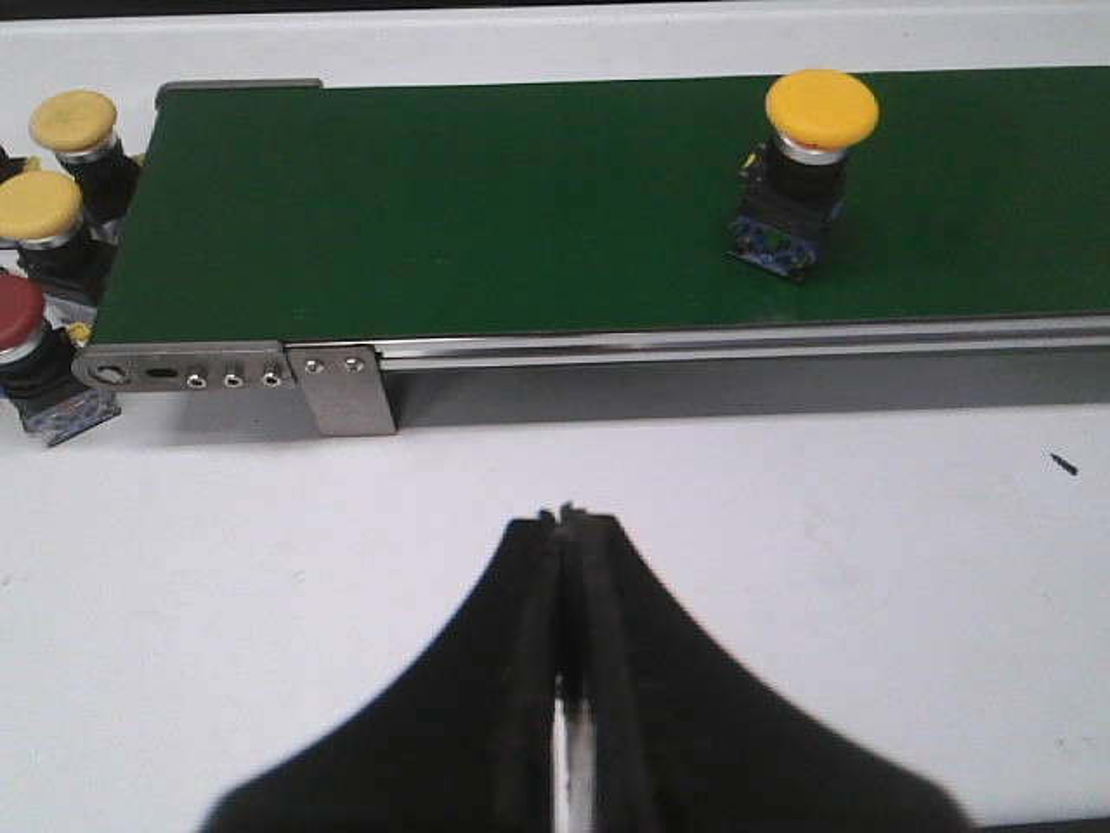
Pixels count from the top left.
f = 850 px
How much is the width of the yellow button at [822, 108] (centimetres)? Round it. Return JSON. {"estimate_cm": 4}
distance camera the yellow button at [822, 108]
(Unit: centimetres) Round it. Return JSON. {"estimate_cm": 31}
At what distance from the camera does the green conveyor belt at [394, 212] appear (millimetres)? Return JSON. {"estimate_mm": 367}
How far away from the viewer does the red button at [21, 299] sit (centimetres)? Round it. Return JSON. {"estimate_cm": 33}
